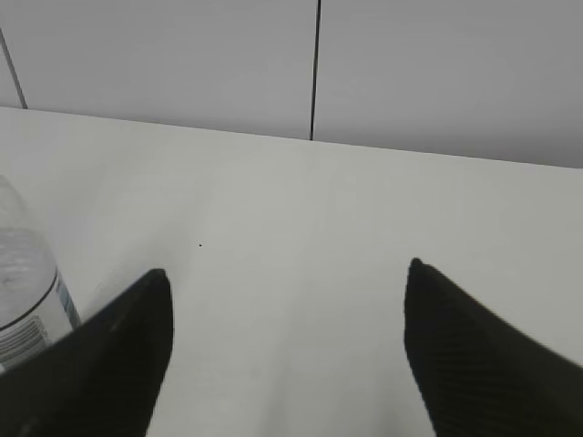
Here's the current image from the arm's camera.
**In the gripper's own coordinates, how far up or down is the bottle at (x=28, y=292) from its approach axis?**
51mm down

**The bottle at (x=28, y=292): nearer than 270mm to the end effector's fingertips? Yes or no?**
Yes

